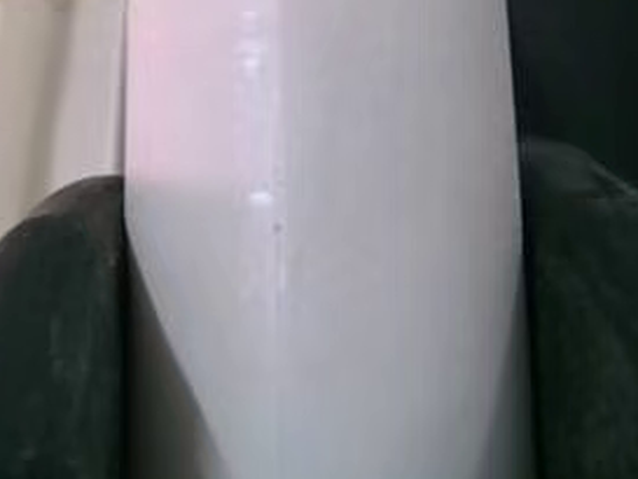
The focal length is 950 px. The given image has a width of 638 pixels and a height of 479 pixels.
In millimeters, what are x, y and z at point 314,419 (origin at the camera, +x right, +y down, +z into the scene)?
(-1, 13, 70)

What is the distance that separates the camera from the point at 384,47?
0.241ft

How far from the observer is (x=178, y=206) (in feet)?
0.247

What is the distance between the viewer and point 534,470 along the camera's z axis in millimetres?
76

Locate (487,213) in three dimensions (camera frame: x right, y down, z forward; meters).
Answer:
(0.013, -0.002, 0.076)

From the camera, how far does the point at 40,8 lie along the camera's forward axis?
0.360 m

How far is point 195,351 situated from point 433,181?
2.2cm

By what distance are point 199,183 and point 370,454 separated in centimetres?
2.4

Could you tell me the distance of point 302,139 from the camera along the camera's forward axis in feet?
0.236

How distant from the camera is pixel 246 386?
0.070 meters

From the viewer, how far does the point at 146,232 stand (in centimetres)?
7.7

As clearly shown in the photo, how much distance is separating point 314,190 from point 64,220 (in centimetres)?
2.1

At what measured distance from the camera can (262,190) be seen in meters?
0.072

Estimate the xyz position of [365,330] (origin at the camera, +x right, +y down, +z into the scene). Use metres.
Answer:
(0.003, 0.006, 0.070)

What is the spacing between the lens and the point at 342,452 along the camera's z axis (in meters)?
0.069

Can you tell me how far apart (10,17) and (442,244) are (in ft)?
1.033
